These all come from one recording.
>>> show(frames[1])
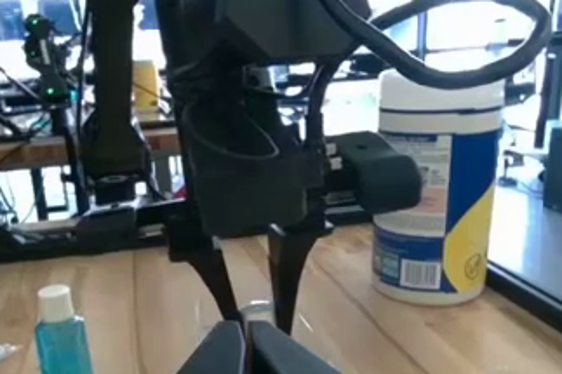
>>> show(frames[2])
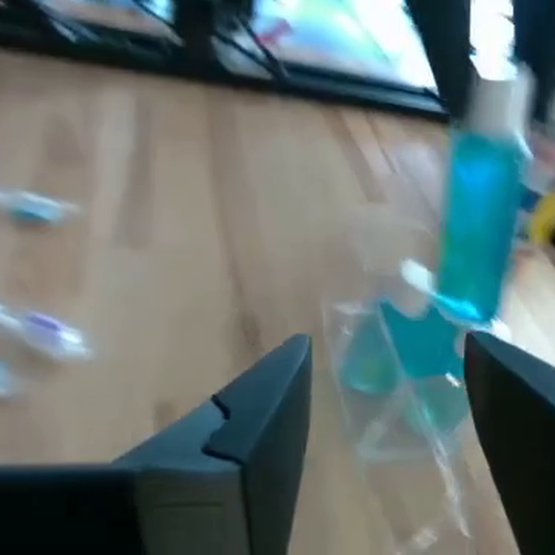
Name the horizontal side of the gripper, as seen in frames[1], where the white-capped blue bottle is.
Left.
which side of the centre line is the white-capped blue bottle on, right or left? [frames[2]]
Right.
